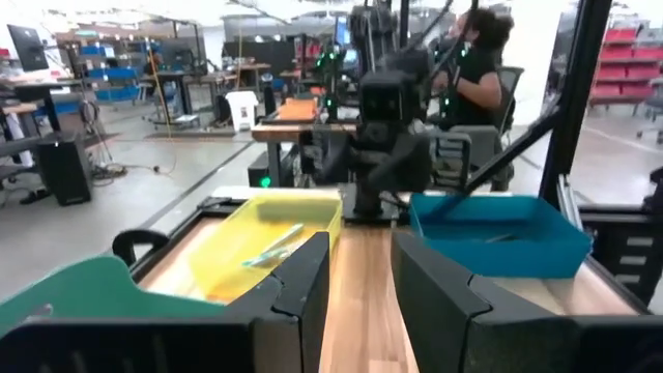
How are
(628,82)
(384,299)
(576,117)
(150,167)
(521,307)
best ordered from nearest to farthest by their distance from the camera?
1. (521,307)
2. (384,299)
3. (576,117)
4. (150,167)
5. (628,82)

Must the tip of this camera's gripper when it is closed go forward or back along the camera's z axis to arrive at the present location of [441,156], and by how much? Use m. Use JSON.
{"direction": "forward", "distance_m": 0.215}

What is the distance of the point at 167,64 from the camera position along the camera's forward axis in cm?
495.3

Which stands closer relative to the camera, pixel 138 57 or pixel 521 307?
pixel 521 307

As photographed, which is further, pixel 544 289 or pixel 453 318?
pixel 544 289

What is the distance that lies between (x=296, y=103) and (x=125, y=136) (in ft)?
13.70

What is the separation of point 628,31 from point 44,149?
697.6cm

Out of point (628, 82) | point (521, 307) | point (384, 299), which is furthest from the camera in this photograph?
point (628, 82)

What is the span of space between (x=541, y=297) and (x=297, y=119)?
151.9 cm

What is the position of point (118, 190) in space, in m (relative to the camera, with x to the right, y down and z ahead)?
(-2.055, 0.009, 3.181)

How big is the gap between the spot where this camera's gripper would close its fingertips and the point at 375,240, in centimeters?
54.0

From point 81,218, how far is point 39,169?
25.41 inches

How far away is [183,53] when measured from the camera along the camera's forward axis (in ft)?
16.12

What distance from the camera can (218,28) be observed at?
4.94 metres

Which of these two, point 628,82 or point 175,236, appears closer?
point 175,236

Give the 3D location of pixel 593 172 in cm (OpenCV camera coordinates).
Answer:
(251.2, -16.1, 321.5)

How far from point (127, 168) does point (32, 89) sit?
1079 mm

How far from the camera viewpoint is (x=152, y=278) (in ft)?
1.75

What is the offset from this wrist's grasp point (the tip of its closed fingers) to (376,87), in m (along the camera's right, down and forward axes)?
(0.033, -0.121, 0.225)

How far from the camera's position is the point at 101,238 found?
2.31 m

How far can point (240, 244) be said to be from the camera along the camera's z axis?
61.4 centimetres

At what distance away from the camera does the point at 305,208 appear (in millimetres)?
707

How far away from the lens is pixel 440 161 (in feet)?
1.07

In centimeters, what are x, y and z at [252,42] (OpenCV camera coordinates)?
(-121.4, -217.9, 498.2)

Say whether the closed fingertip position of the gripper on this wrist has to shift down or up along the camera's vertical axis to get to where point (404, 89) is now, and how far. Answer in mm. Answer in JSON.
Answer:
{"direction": "up", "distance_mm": 117}

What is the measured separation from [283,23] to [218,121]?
176.7 centimetres

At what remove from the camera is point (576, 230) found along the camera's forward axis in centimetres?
52.4
